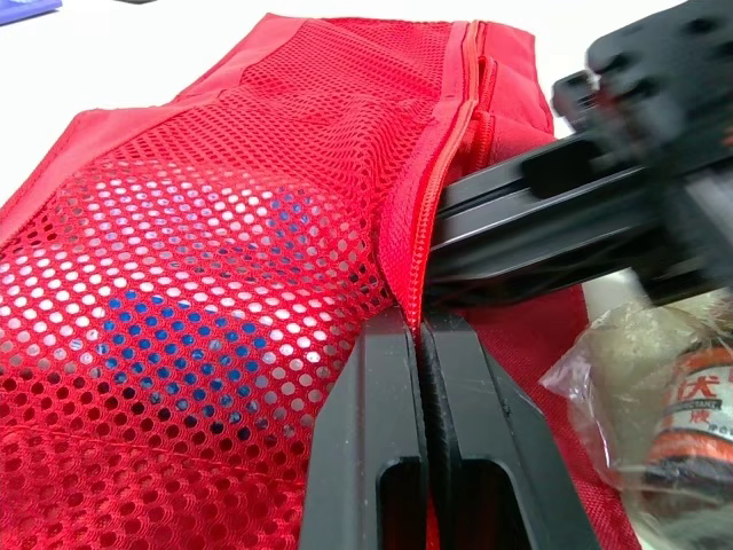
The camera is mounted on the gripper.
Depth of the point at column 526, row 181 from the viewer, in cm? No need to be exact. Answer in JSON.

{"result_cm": 10}

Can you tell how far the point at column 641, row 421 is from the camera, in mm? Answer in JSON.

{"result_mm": 101}

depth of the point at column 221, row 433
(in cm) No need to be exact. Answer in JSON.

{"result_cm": 8}

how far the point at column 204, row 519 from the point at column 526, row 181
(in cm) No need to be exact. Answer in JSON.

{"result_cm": 9}

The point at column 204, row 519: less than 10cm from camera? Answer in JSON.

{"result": true}

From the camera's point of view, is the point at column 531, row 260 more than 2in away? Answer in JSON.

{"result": true}

